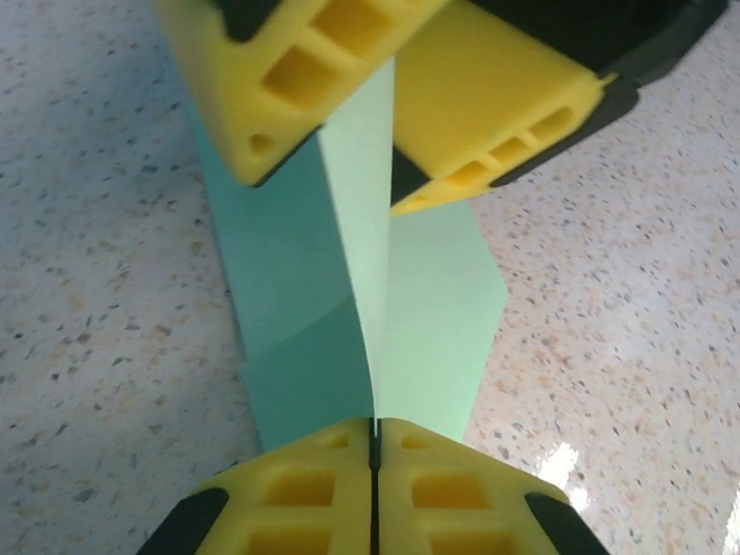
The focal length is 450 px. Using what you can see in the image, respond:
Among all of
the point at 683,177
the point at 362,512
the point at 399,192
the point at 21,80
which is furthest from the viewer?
the point at 683,177

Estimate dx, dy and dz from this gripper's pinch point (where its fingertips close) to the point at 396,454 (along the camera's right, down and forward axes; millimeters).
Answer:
(3, -5, -20)

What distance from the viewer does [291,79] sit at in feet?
0.23

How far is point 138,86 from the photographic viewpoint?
0.529 feet

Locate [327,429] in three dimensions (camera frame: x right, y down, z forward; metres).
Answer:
(-0.008, 0.028, 0.083)

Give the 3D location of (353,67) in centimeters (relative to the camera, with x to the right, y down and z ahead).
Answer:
(-0.3, -3.2, 6.8)

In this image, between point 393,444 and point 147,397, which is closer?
point 393,444

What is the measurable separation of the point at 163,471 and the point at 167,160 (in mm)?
99

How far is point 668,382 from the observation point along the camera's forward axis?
0.17 meters

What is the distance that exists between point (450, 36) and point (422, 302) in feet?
0.27

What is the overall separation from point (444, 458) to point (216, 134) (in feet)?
0.23

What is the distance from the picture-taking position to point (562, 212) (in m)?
0.19

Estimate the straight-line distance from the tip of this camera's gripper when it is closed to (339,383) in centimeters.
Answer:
3.1

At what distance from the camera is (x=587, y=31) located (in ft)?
0.29

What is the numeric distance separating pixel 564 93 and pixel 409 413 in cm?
9.8

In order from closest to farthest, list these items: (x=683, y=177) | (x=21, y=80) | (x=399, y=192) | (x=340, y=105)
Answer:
(x=340, y=105) < (x=399, y=192) < (x=21, y=80) < (x=683, y=177)

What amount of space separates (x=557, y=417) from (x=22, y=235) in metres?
0.18

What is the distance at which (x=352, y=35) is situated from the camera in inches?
2.59

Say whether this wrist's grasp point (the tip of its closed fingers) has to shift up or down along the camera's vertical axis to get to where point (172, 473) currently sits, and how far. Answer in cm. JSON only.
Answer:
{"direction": "down", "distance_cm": 1.8}

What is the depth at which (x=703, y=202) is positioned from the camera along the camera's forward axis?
0.21m

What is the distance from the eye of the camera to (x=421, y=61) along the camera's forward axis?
4.13 inches

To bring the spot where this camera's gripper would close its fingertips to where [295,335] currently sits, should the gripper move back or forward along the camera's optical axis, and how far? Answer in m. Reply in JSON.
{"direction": "forward", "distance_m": 0.037}

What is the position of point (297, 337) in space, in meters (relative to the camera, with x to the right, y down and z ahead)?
(-0.021, 0.017, 0.130)

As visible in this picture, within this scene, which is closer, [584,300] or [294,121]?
[294,121]

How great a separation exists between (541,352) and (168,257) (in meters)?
0.13

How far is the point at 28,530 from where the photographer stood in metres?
0.11

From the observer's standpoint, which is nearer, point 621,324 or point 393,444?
point 393,444
